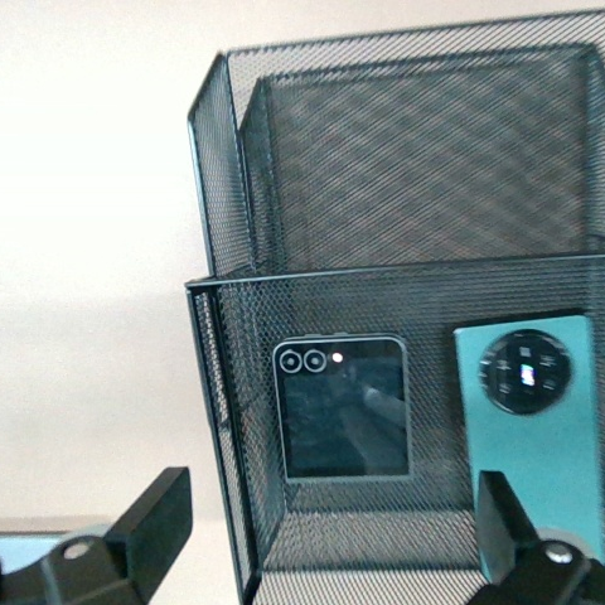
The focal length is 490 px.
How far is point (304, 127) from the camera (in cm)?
37.2
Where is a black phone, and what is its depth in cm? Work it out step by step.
Location: (343, 407)
Edges: (279, 410), (406, 404)
Size in the image = √((406 - 279)² + (410 - 404)²) = 127 px
Actual size ≈ 7.0 cm
Distance from the camera = focal length · actual size / size in the image = 490 · 7.0 / 127 = 27.0 cm
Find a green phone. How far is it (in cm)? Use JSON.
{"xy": [537, 430], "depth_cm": 25.3}
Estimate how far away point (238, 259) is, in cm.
30.6
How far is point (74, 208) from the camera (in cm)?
40.4
